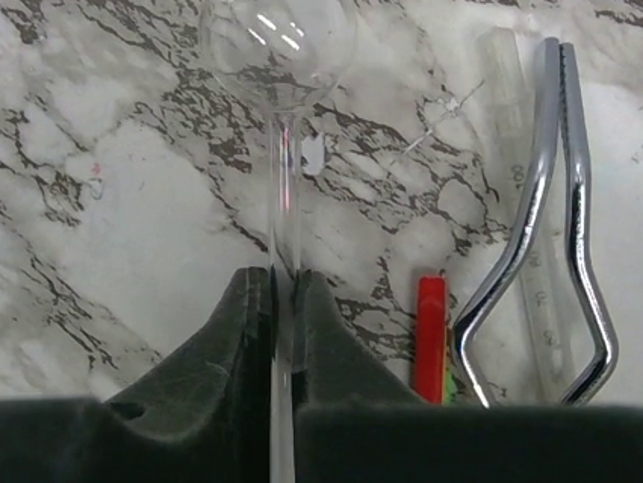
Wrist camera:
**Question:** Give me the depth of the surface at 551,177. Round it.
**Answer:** 15 centimeters

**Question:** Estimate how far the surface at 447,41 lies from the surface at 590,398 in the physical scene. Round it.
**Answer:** 9 centimeters

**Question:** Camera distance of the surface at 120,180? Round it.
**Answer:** 15 centimeters

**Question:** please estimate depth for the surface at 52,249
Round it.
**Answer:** 15 centimeters

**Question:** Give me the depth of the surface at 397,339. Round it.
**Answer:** 16 centimeters

